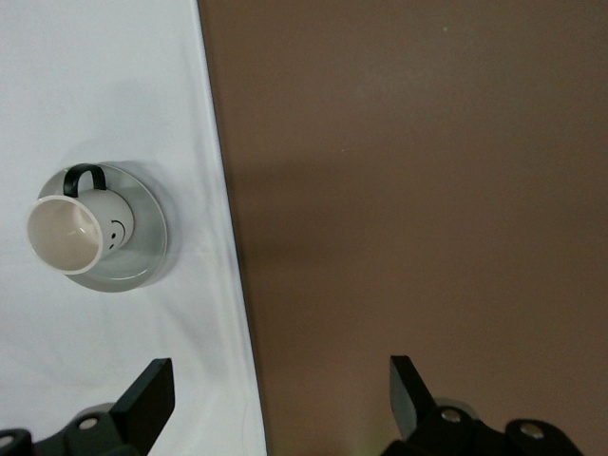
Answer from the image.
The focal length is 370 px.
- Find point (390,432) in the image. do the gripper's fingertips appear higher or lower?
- In the image, the gripper's fingertips appear higher than point (390,432).
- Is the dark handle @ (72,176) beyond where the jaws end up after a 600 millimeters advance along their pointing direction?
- No
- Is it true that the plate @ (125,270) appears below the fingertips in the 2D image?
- No.
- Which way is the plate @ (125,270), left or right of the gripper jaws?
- Left, I think.
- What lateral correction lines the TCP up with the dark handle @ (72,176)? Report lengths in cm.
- It's 25.8 centimeters left.
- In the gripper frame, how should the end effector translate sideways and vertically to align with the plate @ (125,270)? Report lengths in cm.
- Move 24.6 centimeters left and 4.1 centimeters down.
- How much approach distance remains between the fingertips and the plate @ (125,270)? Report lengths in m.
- Approx. 0.364 meters.
